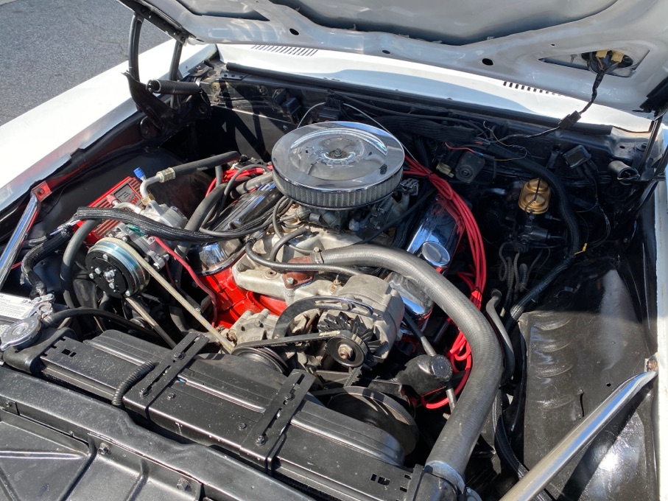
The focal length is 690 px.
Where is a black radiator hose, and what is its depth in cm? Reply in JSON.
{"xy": [476, 338], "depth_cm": 126.5}
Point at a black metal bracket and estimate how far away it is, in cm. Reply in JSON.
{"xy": [276, 420], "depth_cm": 108.6}
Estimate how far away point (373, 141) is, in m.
1.48
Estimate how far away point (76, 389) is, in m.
1.17
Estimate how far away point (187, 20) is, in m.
1.57
